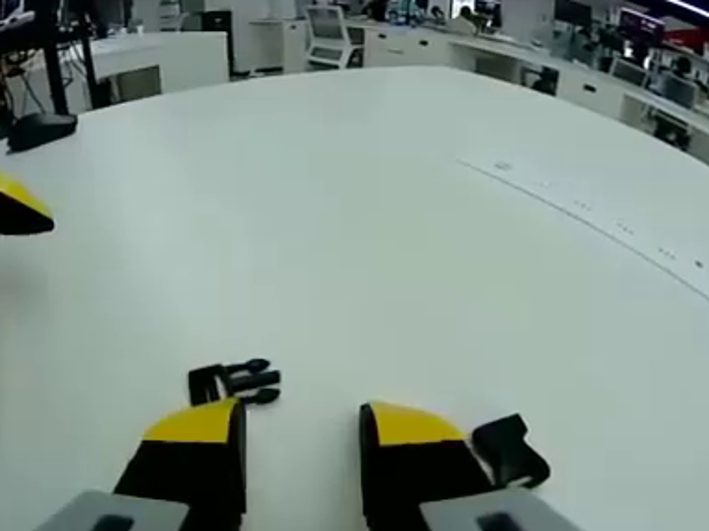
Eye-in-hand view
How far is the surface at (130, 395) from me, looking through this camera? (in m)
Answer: 0.124 m or so.
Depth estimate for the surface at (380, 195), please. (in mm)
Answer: It's about 263 mm away.
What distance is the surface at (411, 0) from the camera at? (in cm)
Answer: That's 398.3 cm.
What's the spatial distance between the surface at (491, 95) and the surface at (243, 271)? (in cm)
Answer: Just about 59.3 cm.
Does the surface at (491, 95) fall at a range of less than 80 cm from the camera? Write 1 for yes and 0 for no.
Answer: 1
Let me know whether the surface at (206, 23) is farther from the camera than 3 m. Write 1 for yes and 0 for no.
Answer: 1
